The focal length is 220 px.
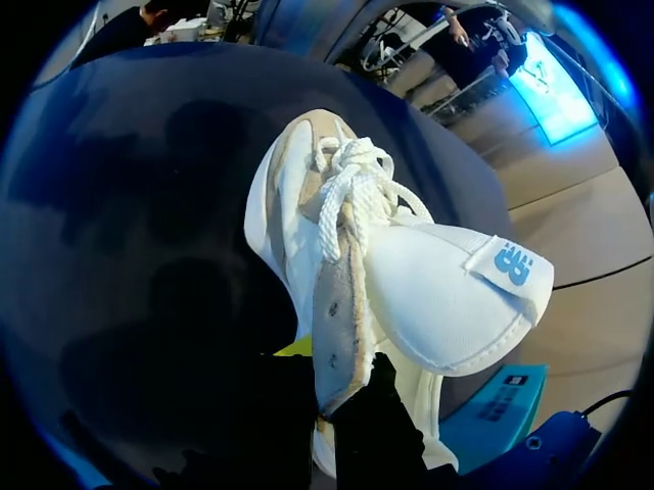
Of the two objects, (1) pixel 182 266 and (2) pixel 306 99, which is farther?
(2) pixel 306 99

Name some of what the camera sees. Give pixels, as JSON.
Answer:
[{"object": "white sneaker", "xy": [409, 277]}]

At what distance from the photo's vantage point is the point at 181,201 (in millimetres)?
158

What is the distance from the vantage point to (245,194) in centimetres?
18.6

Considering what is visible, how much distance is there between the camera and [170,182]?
15.5 cm

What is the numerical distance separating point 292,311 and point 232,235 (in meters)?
0.084

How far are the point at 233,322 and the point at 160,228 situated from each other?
4.03 inches

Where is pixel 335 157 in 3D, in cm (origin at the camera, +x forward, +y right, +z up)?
(11.8, 0.6, 5.4)

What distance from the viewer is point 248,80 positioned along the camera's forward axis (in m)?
0.216

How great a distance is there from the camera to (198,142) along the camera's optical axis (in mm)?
174

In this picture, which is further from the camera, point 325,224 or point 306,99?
point 306,99

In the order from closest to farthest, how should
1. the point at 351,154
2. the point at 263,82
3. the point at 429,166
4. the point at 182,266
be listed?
the point at 351,154 → the point at 182,266 → the point at 263,82 → the point at 429,166

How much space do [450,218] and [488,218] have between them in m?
0.233

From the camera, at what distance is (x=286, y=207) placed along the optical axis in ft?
0.380

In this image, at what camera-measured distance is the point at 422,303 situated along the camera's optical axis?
0.207 ft

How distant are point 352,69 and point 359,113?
2.202 m

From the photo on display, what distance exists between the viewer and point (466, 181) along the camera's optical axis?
0.413m

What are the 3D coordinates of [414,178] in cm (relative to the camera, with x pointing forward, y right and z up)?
(30.5, 14.0, 11.3)
